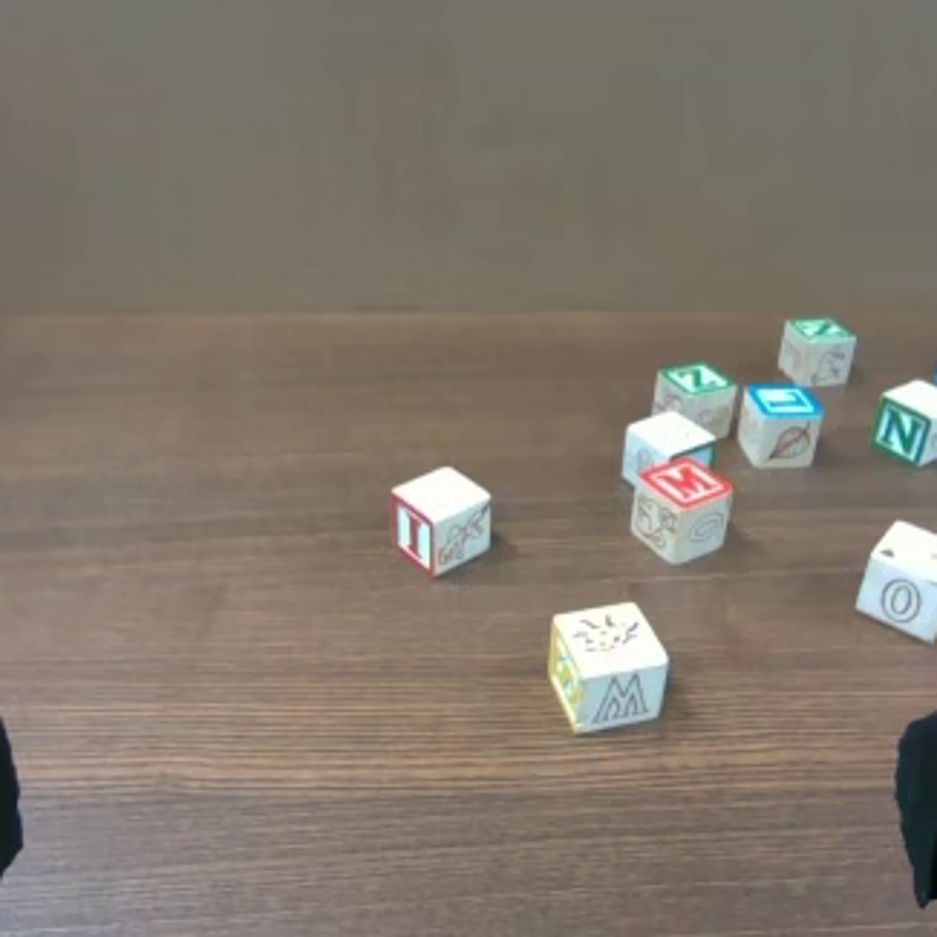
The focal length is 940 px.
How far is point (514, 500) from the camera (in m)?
0.438
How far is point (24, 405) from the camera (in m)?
0.511
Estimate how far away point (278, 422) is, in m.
0.497
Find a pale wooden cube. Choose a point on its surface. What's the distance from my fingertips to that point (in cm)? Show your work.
Where the fingertips would meet: pixel (465, 752), depth ≈ 9.5 cm
Pale wooden cube: pixel (609, 664), depth ≈ 30.6 cm
Ahead = object depth - fingertip depth = 30.6 - 9.5 = 21.1 cm
Right of the fingertips ≈ 4.5 cm
Down from the fingertips ≈ 4.6 cm
Straight-line distance = sqrt(ahead^2 + right^2 + down^2) = sqrt(21.1^2 + 4.5^2 + 4.6^2) = 22.1 cm
